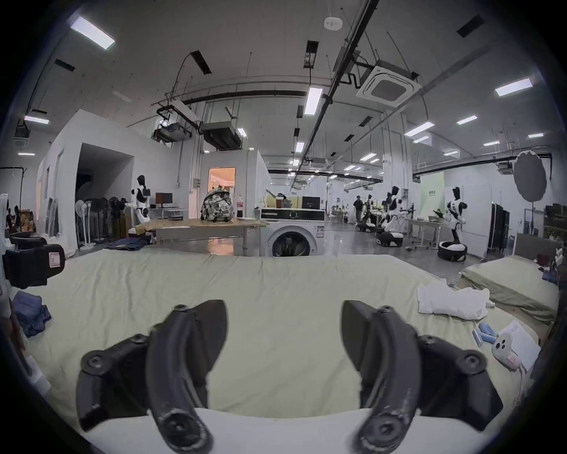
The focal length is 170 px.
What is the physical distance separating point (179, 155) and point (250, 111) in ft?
11.86

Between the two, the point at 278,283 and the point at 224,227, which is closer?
the point at 278,283

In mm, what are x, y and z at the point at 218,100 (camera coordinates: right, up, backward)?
(-2561, 4973, -5039)

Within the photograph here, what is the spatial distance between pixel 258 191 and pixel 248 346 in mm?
6887

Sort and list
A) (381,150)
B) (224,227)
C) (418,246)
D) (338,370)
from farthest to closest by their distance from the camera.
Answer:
1. (381,150)
2. (418,246)
3. (224,227)
4. (338,370)

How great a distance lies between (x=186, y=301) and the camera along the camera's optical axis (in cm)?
43.8

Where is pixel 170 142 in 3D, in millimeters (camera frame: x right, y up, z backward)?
(-4406, 3304, -5056)

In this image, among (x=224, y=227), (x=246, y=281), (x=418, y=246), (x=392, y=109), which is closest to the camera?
(x=246, y=281)

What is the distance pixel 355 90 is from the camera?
4.20 metres

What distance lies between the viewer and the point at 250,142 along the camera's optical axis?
322.57 inches

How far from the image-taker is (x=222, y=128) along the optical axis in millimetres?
4555

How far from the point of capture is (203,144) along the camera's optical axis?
5918 mm

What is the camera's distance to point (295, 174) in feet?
26.21

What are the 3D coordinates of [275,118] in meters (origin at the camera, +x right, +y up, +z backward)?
(-0.356, 5.159, -6.974)

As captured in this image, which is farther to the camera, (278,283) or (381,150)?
(381,150)

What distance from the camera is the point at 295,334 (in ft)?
1.16

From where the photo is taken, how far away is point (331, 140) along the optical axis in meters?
8.10

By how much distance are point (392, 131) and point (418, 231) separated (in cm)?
419.5

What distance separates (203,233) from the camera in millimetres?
1115

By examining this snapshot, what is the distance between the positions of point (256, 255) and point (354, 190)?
7.25 m

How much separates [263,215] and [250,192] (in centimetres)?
516.5

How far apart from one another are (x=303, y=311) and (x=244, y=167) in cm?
654.5

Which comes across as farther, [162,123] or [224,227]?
[162,123]
